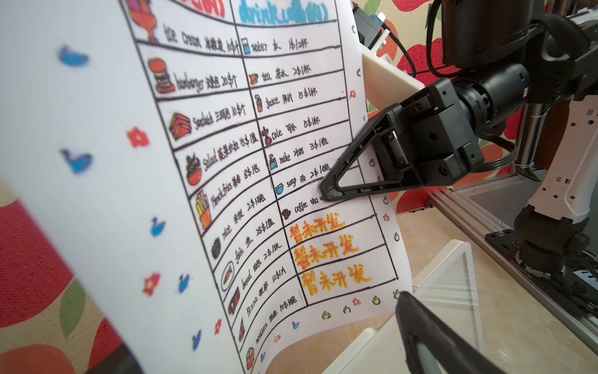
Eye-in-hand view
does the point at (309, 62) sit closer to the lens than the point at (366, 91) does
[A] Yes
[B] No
[A]
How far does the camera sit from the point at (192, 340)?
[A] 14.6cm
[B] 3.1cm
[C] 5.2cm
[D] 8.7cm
[D]
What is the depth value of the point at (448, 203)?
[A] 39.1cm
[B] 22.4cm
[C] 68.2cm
[C]
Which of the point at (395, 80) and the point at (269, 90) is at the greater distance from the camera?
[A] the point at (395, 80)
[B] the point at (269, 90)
[A]
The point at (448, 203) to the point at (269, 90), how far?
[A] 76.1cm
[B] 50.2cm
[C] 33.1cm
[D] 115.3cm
[A]
